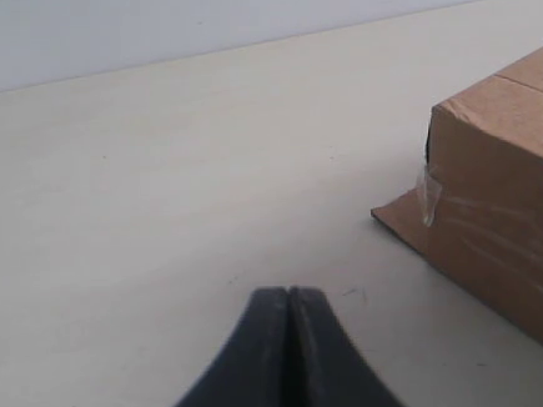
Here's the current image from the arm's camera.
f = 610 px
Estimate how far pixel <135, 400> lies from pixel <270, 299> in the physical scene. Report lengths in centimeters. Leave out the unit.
24.0
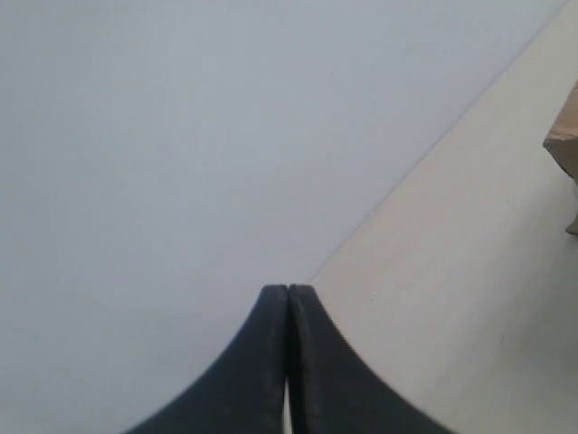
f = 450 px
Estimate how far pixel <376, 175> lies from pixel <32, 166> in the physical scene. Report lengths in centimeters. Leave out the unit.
48.4
